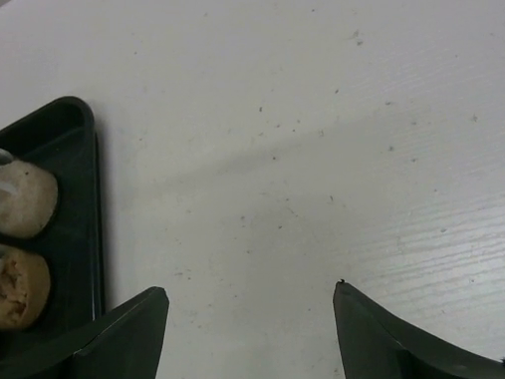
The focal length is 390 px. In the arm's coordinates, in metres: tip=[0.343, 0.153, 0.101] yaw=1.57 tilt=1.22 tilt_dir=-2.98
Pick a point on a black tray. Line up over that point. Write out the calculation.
Black tray: pixel (54, 139)
Spot straight below the gripper: (315, 317)
Offset right in the picture ≈ -0.230 m
Offset up in the picture ≈ 0.172 m
Picture right, in the arm's axes = (cos(yaw), sin(yaw)) = (cos(1.57), sin(1.57)) = (0.001, 1.000)
Picture up, in the arm's axes = (-sin(yaw), cos(yaw)) = (-1.000, 0.001)
Move = offset right × picture right + offset up × picture up = -0.230 × (0.001, 1.000) + 0.172 × (-1.000, 0.001) = (-0.172, -0.230) m
Target = tip + move = (0.343, 0.153) + (-0.172, -0.230) = (0.171, -0.077) m
Length of the move = √((-0.172)² + (-0.230)²) = 0.287 m
Lined up to begin with (within 0.02 m)? 0.287 ≥ 0.02, so no
